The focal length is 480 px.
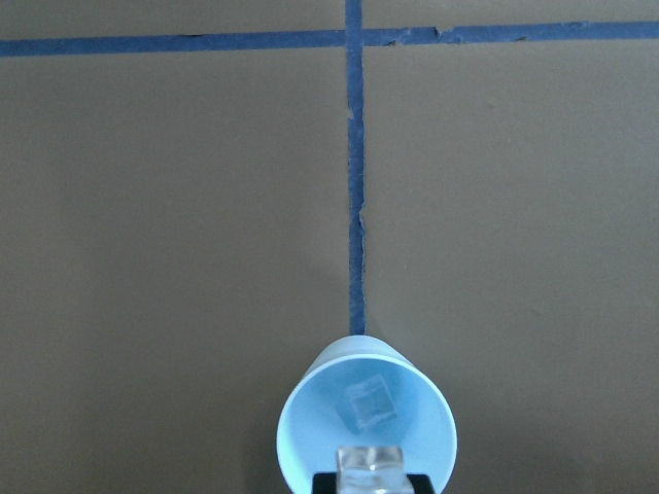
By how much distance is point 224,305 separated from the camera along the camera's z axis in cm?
28.6

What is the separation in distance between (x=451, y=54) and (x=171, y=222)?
0.630 feet

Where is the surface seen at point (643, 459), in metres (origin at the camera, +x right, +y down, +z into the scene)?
(0.187, 0.129, 0.284)

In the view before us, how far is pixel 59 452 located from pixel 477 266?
0.279 metres

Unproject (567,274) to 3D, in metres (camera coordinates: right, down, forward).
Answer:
(0.140, 0.017, 0.281)

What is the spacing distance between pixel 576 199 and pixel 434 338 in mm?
116

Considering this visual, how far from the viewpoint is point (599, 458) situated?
0.284 metres

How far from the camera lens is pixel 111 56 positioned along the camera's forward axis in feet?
0.920

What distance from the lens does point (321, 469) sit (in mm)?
236

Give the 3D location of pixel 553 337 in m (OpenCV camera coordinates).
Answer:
(0.132, 0.054, 0.282)

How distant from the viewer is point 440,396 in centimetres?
20.2

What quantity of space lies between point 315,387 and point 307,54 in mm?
195

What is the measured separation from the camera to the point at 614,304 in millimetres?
281

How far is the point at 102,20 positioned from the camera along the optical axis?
0.917ft

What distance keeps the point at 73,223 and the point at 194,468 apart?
0.543 ft

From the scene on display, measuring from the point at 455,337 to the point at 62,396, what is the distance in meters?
0.241

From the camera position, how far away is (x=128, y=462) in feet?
0.954

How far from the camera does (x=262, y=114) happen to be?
28.0cm
